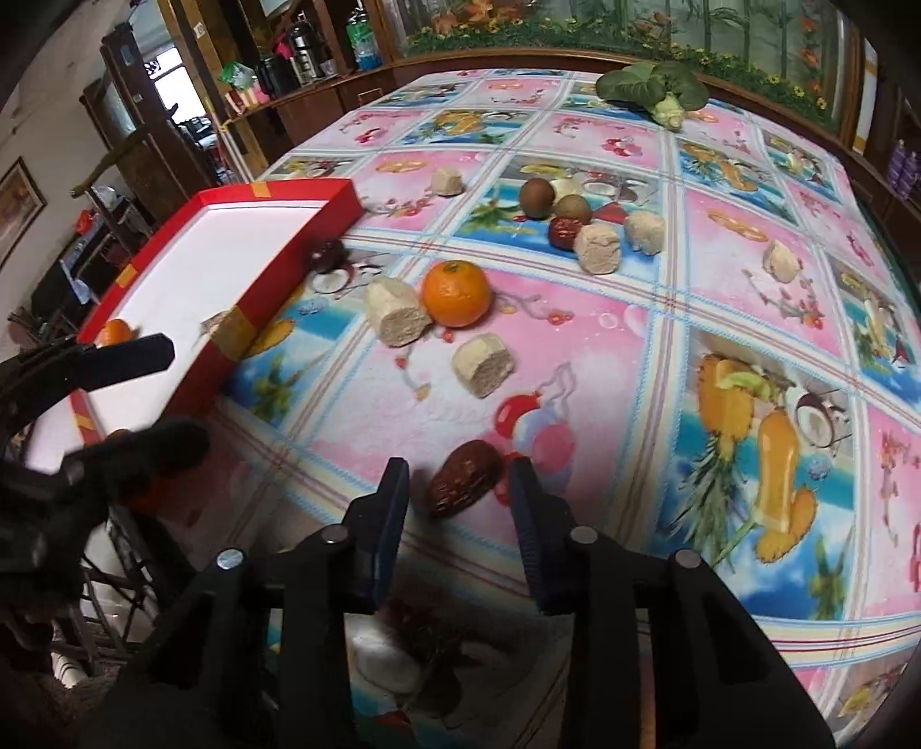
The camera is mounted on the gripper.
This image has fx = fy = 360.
1. For my lab report, what is the width of the orange at pixel column 455, row 287?
1.2in, roughly.
2. What's the depth to the orange at pixel column 455, row 287?
I'd say 5.9in.
